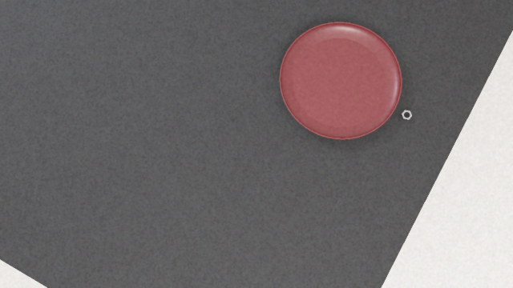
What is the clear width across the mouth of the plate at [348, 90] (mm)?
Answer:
Approximately 210 mm.
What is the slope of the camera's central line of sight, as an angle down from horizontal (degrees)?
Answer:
Approximately 79°.
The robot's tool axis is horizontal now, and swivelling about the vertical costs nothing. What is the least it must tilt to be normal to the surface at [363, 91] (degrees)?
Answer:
Approximately 90°.
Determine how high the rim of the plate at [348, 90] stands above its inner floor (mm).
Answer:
Approximately 15 mm.
